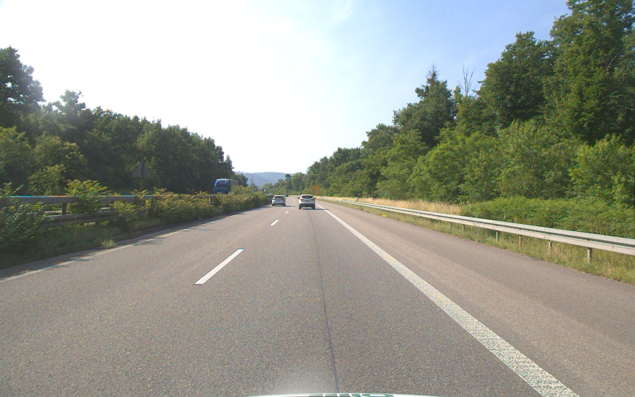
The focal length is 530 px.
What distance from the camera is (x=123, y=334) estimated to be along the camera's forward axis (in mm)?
5863

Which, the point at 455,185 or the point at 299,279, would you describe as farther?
the point at 455,185

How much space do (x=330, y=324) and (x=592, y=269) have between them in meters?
7.43

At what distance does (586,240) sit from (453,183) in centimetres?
3702

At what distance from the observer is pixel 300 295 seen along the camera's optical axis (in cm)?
826

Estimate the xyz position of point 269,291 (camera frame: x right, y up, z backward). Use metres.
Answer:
(-0.85, -1.47, -8.53)

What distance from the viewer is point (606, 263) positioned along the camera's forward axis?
36.7 feet

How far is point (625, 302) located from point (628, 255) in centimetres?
466

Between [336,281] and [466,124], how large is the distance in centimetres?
5888

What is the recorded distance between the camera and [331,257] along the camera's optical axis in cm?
1345

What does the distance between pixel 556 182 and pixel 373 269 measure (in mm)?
23892

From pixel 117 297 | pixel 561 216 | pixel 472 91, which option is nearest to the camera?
pixel 117 297

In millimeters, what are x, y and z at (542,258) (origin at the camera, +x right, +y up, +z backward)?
(5617, -1548, -13617)

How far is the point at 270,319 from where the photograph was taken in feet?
21.9

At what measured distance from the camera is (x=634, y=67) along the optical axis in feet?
160

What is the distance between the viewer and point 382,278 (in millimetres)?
10123

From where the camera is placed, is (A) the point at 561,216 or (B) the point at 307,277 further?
(A) the point at 561,216

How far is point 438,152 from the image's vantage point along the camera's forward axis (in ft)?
165

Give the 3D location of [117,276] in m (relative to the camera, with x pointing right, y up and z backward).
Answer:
(-3.84, -1.44, -10.00)

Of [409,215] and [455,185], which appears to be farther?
[455,185]

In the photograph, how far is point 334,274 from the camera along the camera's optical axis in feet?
34.3

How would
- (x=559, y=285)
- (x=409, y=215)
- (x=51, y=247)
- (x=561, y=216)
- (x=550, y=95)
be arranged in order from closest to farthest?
(x=559, y=285), (x=51, y=247), (x=561, y=216), (x=409, y=215), (x=550, y=95)

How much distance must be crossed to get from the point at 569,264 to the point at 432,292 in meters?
5.56
